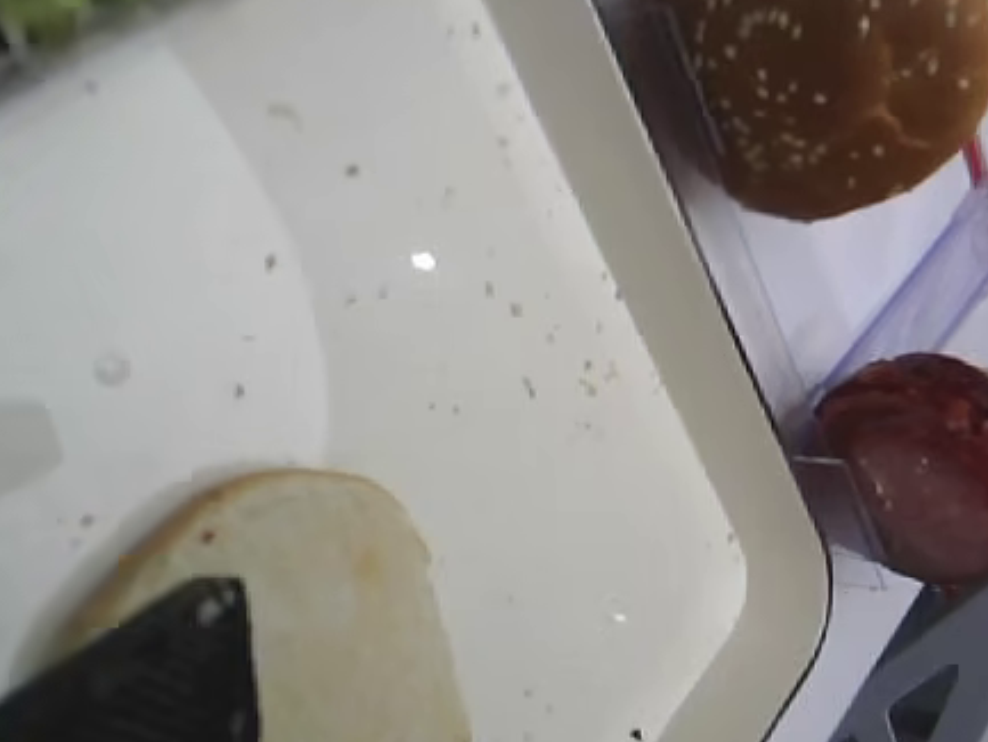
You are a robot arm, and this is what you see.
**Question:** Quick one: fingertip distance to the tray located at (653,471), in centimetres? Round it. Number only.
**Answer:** 18

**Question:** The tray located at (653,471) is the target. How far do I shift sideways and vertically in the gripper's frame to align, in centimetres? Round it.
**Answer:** right 1; down 6

